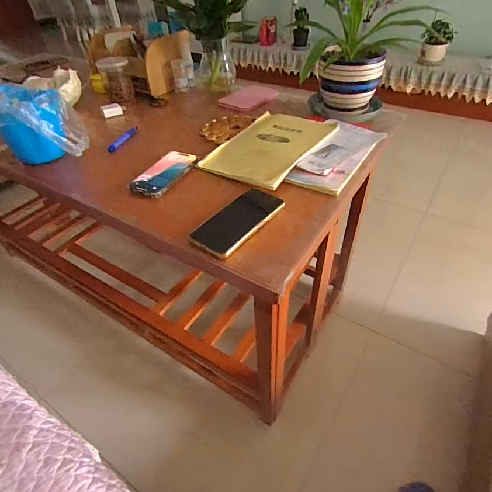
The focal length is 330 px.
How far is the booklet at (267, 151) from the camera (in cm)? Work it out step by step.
Endpoints: (197, 166), (338, 125)
True size ≈ 30.4 cm
Apparent size = sqrt((338 - 197)^2 + (166 - 125)^2) = 147 px
Depth = focal length * true size / apparent size = 330 * 30.4 / 147 = 68.2 cm
